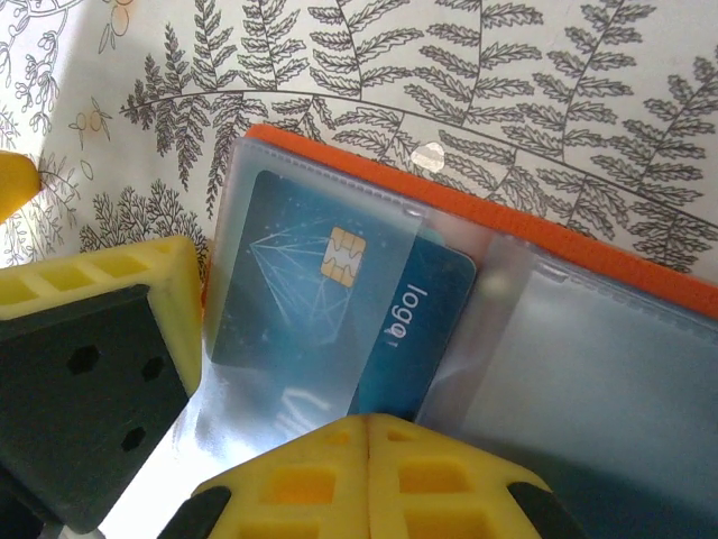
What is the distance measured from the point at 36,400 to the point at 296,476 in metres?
0.048

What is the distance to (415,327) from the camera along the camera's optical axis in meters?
0.091

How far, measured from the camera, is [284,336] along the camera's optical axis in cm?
10.9

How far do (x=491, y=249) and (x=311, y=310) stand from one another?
44 mm

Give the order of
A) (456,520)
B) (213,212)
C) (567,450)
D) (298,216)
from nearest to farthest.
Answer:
(456,520), (567,450), (298,216), (213,212)

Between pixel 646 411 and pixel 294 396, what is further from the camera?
pixel 294 396

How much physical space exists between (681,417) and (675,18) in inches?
2.52

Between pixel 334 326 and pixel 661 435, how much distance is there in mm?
65

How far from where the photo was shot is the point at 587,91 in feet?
0.249

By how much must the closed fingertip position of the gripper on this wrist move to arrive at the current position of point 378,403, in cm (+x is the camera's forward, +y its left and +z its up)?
(0.4, -0.2, 0.6)

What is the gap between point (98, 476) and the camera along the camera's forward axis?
0.093 m

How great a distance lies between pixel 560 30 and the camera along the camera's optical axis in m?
0.077

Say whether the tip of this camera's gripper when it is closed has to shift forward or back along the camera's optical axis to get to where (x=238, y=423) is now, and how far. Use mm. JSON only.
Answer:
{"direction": "forward", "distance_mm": 29}

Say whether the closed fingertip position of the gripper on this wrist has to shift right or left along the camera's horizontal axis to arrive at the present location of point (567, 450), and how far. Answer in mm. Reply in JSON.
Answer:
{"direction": "right", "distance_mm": 37}

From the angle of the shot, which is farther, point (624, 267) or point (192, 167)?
point (192, 167)

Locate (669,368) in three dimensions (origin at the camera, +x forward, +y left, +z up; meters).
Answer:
(0.071, -0.050, -0.016)

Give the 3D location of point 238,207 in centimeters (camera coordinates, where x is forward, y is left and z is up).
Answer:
(11.2, 3.2, 1.6)

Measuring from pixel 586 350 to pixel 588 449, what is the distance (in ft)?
0.060

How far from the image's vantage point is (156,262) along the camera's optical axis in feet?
0.340

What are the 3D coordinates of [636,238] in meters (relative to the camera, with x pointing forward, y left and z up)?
(0.074, -0.047, 0.005)

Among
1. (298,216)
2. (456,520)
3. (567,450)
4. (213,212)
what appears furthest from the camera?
(213,212)

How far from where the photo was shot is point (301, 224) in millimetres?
102

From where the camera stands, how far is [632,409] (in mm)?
74

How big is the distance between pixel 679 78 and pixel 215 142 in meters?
0.106

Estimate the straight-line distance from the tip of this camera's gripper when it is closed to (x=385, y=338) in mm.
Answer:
21

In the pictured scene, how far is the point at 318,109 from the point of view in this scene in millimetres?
104

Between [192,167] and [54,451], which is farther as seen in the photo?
[192,167]
